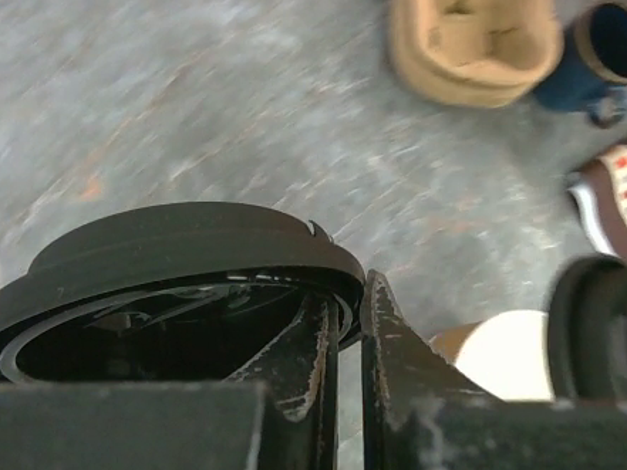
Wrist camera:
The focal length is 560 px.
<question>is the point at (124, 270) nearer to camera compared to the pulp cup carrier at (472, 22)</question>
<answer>yes</answer>
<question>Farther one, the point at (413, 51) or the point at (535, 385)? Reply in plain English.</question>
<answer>Seen from the camera, of the point at (413, 51) and the point at (535, 385) the further one is the point at (413, 51).</answer>
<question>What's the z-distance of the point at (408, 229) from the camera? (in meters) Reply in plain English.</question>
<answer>The camera depth at the point at (408, 229) is 0.405 m.</answer>
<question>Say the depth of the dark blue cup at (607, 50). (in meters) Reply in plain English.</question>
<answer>The distance between the lens and the dark blue cup at (607, 50) is 0.402 m.</answer>
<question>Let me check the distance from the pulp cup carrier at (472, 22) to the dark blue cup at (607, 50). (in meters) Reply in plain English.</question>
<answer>The distance of the pulp cup carrier at (472, 22) from the dark blue cup at (607, 50) is about 0.108 m.</answer>
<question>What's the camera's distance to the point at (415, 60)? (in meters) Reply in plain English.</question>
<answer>The point at (415, 60) lies at roughly 0.357 m from the camera.</answer>
